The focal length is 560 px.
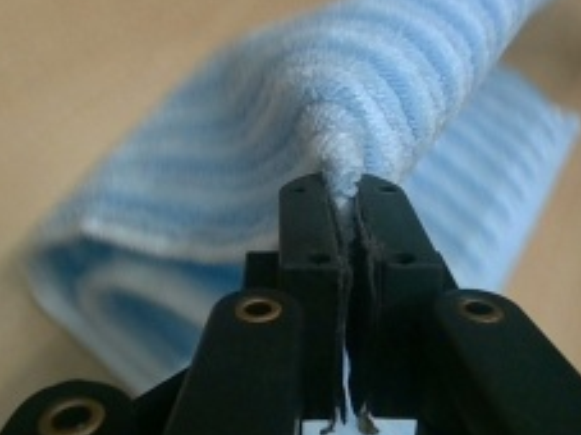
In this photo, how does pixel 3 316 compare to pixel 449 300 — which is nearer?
pixel 449 300

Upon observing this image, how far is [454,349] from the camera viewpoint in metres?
0.067

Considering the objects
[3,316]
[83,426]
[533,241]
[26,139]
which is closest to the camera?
[83,426]

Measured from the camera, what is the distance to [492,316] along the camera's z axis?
7.3 centimetres

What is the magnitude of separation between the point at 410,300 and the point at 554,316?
196mm

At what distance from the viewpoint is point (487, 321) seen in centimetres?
7.2

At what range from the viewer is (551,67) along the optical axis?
35.0 cm

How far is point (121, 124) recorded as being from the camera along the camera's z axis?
0.225m

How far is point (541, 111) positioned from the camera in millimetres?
322

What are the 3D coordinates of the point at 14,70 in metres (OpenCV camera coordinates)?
(-0.113, -0.060, 0.224)

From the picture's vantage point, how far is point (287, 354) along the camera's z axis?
0.066 meters

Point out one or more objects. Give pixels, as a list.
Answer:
- towel (408, 90)

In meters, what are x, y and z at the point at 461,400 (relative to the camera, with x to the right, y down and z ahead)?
(0.020, 0.021, 0.064)

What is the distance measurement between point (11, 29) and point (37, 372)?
0.489ft

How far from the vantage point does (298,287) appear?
0.081 meters

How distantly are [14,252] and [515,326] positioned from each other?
0.169m

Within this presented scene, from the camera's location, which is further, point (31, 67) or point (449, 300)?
point (31, 67)

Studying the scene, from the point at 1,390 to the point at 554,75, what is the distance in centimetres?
34.2
